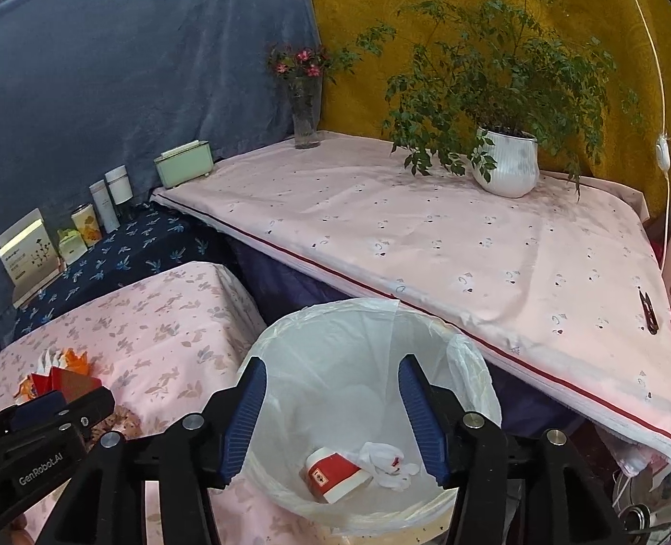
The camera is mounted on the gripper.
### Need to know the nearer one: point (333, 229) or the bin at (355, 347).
bin at (355, 347)

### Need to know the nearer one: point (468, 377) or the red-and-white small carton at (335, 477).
point (468, 377)

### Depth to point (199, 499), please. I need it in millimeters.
46

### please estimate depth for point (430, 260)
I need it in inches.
14.8

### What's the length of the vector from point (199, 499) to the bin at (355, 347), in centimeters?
34.8

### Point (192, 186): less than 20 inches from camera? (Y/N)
N

